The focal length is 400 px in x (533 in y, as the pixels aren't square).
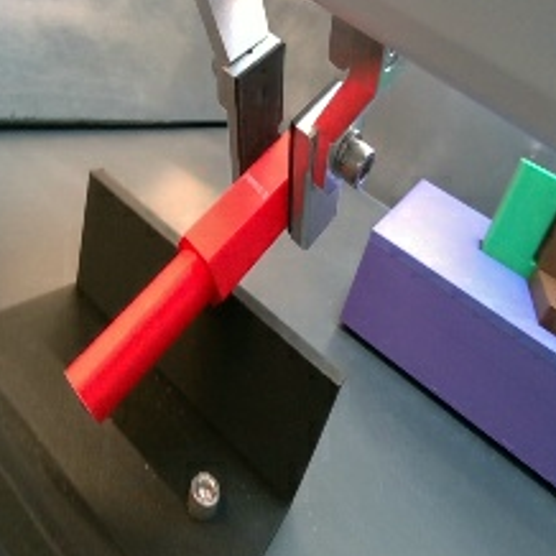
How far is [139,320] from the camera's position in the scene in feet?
0.381

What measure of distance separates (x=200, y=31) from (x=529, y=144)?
0.402 metres

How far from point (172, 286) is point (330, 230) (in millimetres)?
277

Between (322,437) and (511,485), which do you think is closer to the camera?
(322,437)

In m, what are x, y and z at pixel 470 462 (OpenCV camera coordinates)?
(0.102, 0.073, 0.214)

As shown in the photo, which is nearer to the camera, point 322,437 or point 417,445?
point 322,437

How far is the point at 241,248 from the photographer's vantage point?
127 mm

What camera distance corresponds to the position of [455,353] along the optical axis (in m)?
0.229

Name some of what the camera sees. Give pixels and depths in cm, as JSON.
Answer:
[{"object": "dark fixture", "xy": [248, 424], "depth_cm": 14.3}]

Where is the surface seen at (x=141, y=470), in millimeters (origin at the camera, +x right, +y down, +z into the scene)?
(-44, 47, 127)

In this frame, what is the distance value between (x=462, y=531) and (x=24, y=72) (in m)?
0.349

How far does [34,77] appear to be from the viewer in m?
0.289

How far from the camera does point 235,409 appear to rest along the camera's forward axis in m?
0.144

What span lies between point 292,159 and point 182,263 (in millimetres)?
42

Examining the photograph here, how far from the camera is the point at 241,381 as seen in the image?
14.2cm

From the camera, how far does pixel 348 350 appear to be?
244 mm

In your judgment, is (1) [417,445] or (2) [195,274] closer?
(2) [195,274]

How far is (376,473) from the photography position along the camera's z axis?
0.593 feet
